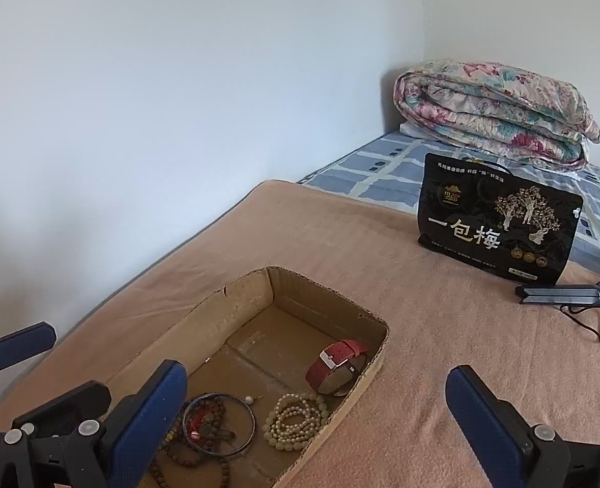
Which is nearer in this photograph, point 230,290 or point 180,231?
point 230,290

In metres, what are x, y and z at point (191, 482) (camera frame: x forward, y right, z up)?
(0.204, -0.099, -0.205)

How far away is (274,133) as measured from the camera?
662mm

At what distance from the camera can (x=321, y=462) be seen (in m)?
0.223

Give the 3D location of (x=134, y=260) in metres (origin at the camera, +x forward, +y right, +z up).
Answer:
(0.472, -0.277, -0.022)

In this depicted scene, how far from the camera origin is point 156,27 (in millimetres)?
368

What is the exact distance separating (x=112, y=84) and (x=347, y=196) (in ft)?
1.643

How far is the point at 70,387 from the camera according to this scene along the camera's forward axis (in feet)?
0.954

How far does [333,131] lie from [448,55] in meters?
0.907

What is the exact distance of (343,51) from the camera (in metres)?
0.764

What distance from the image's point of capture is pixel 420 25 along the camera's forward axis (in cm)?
114.0

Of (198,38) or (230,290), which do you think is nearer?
(230,290)

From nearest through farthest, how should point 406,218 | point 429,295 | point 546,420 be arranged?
point 546,420
point 429,295
point 406,218

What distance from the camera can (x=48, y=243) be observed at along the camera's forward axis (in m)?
0.341

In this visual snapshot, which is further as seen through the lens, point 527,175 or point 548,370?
point 527,175

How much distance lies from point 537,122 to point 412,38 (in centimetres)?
68.1

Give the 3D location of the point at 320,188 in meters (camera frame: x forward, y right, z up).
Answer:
(0.702, 0.045, 0.126)

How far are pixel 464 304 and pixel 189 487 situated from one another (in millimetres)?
377

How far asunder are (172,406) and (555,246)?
1.477 ft

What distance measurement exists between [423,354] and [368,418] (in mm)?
99

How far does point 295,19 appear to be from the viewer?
0.589 metres

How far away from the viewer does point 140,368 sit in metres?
0.262

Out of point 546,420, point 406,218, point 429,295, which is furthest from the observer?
point 406,218
